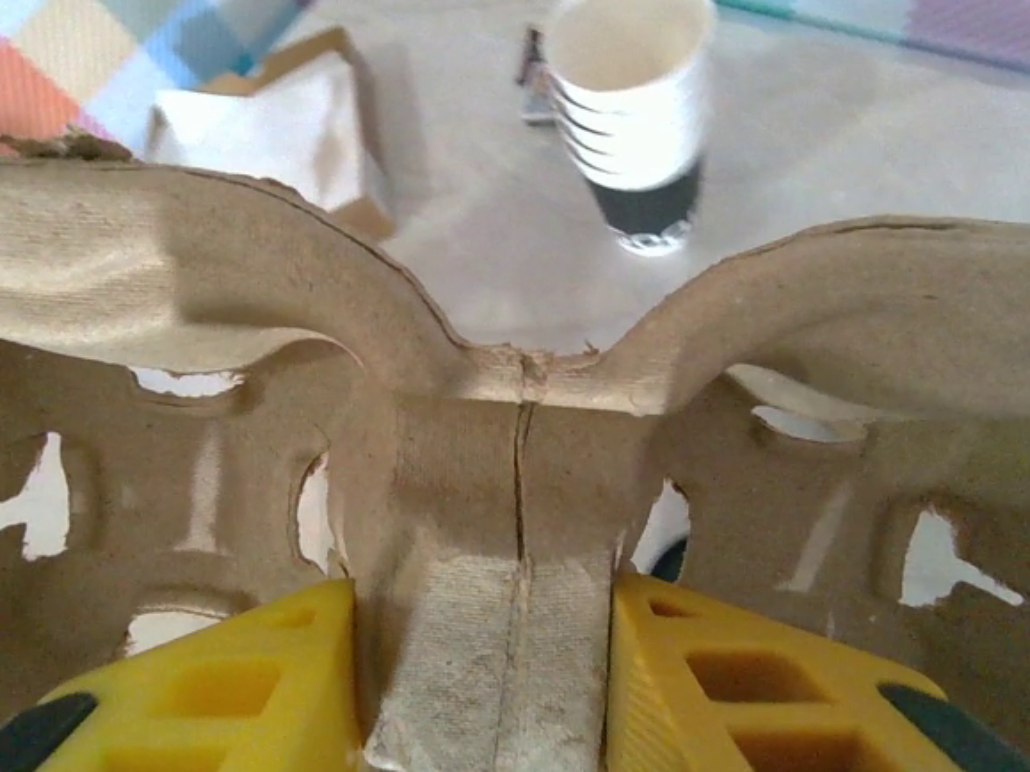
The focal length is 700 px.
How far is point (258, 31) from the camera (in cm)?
80.5
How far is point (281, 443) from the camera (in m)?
0.115
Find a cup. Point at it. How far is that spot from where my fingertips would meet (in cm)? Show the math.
Where the fingertips would meet: pixel (481, 618), depth ≈ 9.3 cm
Cup: pixel (627, 36), depth ≈ 37.4 cm
Ahead = object depth − fingertip depth = 37.4 − 9.3 = 28.1 cm
Right of the fingertips ≈ 8.3 cm
Down from the fingertips ≈ -20.6 cm
Distance = √(ahead² + right² + down²) = √(28.1² + 8.3² + (-20.6)²) = 35.8 cm
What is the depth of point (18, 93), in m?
0.649
